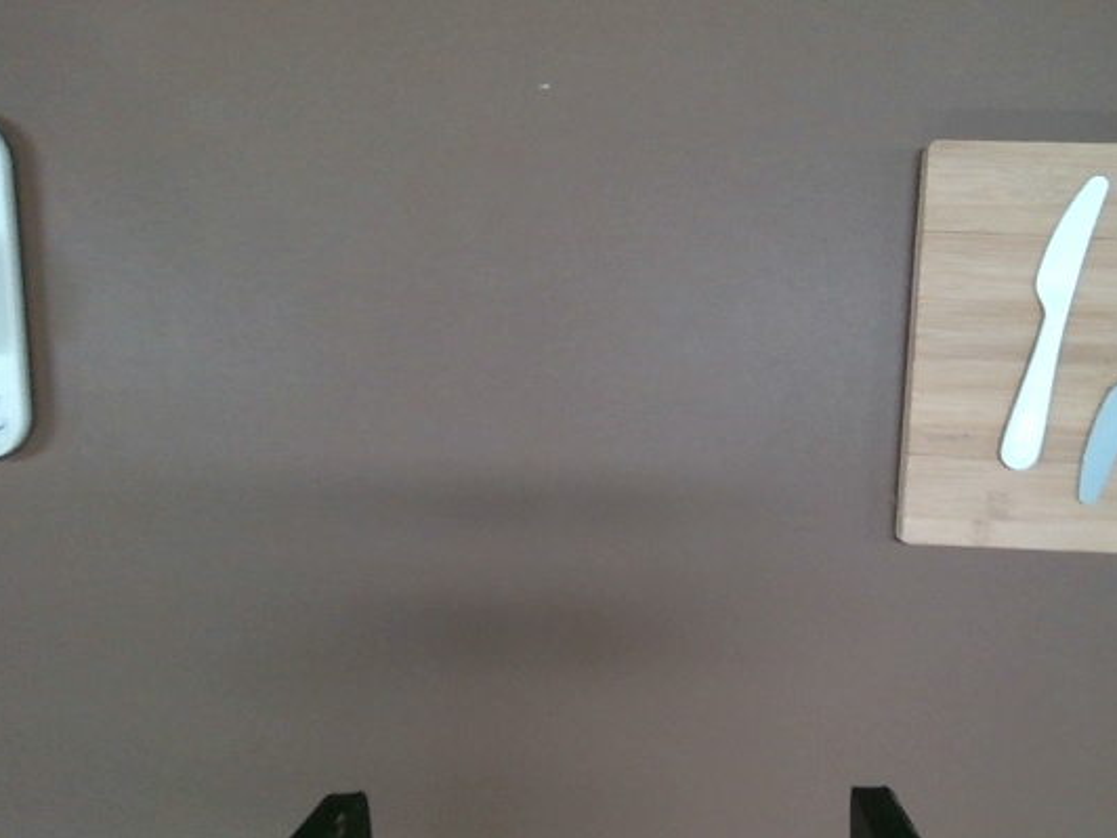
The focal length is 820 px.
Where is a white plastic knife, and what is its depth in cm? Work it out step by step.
Position in the image: (1063, 261)
Opposite edges: (1012, 466), (1084, 185)
Size in the image = √((1084 - 1012)² + (466 - 185)²) = 290 px
Actual size ≈ 16.5 cm
Depth = focal length · actual size / size in the image = 820 · 16.5 / 290 = 46.7 cm
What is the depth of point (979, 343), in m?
0.477
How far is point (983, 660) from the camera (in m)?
0.518
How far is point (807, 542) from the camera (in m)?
0.515
